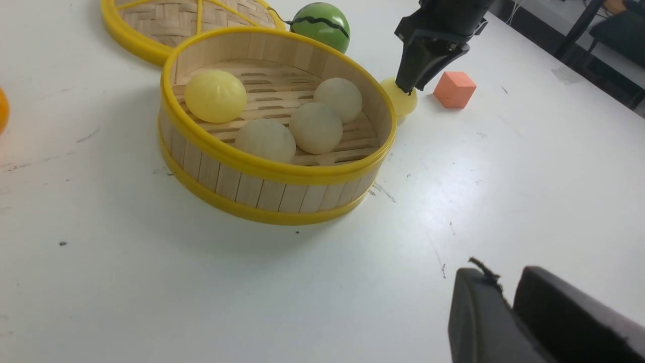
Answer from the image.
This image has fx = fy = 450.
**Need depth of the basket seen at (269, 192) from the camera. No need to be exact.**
approximately 0.37 metres

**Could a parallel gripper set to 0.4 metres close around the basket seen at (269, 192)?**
yes

